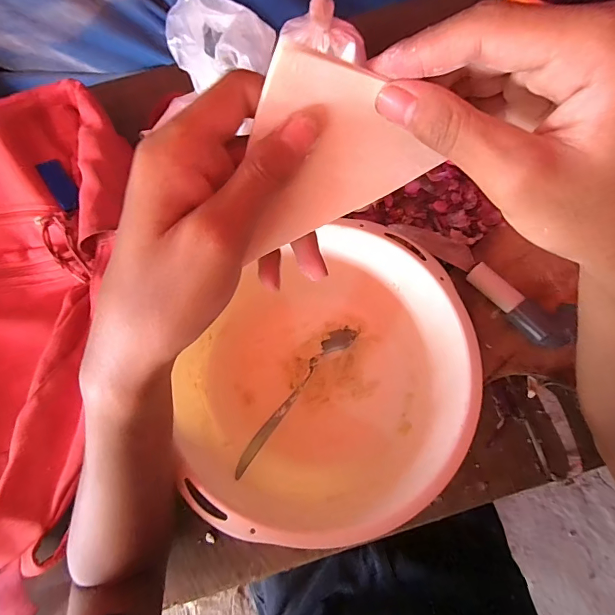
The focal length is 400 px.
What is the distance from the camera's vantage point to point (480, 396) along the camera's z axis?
11.49 inches

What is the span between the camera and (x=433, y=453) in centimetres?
29.4

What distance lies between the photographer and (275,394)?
398 millimetres

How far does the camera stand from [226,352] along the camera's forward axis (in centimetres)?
38.7

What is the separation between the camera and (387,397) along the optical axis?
1.265 ft

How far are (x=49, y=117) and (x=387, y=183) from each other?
46.2 cm

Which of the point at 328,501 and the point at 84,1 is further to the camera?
the point at 84,1

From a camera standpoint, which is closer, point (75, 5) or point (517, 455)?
point (517, 455)

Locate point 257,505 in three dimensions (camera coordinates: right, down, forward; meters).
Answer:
(-0.037, 0.146, 0.294)

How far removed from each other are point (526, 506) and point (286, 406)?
99.7 cm

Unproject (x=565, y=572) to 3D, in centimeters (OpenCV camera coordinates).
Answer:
(65.5, 67.4, 100.7)

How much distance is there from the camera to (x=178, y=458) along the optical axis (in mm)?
286

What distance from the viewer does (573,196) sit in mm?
137

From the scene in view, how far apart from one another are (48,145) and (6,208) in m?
0.082

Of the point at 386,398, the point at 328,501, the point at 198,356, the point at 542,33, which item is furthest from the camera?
the point at 386,398

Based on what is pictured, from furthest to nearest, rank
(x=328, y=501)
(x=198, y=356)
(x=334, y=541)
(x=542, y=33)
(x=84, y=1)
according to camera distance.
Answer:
(x=84, y=1) > (x=198, y=356) > (x=328, y=501) > (x=334, y=541) > (x=542, y=33)

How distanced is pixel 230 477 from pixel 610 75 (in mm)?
315

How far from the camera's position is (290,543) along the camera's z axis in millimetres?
272

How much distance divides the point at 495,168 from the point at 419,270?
0.609 feet

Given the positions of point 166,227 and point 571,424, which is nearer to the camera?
point 166,227

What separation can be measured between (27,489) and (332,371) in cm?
26.8

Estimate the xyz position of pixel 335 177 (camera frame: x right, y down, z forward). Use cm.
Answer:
(1.2, -5.7, 17.4)

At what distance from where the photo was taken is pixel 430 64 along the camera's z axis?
0.142 m
